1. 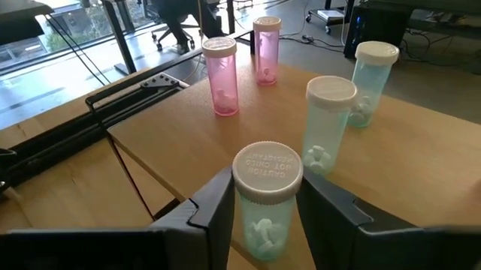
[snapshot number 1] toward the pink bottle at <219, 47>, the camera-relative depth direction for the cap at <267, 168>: farther
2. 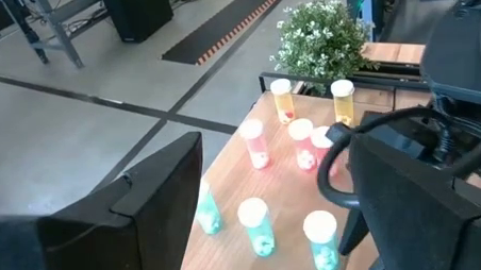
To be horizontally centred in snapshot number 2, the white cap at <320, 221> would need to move left.
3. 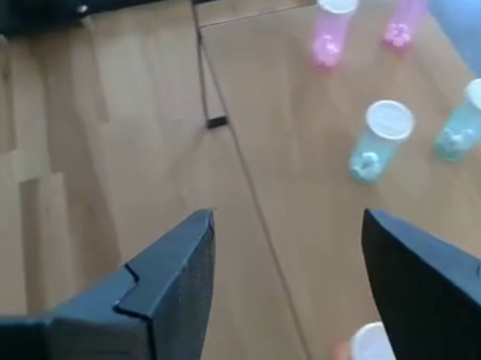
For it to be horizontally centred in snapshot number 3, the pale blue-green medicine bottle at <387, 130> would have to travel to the left.
